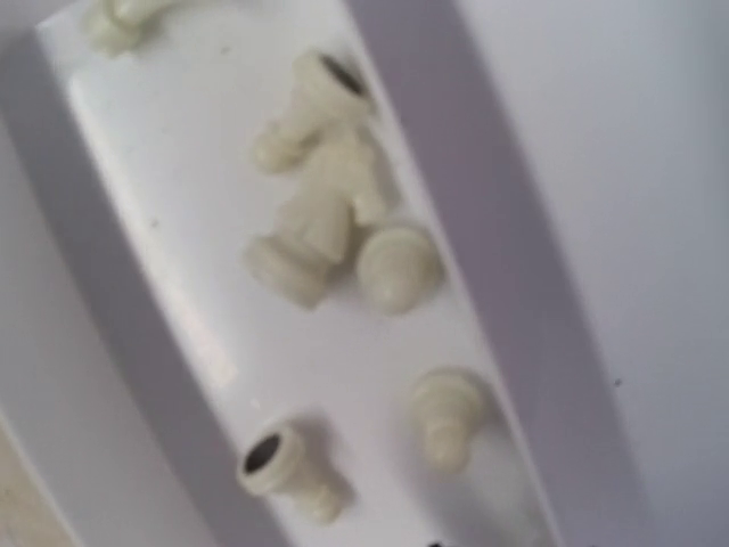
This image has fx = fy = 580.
The range from the camera to pixel [195, 71] is 0.109 m.
distance from pixel [84, 67] to pixel [457, 184] is roughly 0.081 m
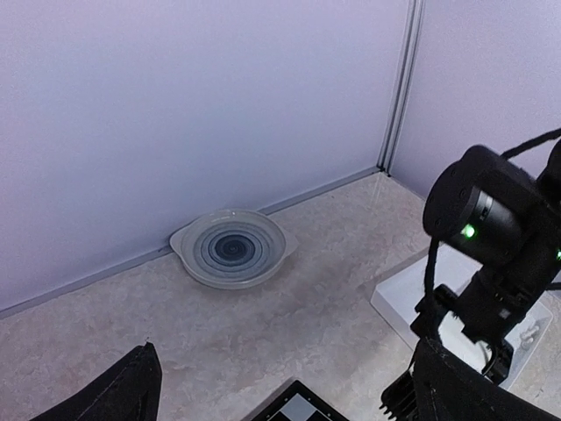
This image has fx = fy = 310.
The range from the camera to pixel [373, 233] is 0.605 m.
distance from pixel [353, 398] to pixel [419, 346] is roughly 0.321 m
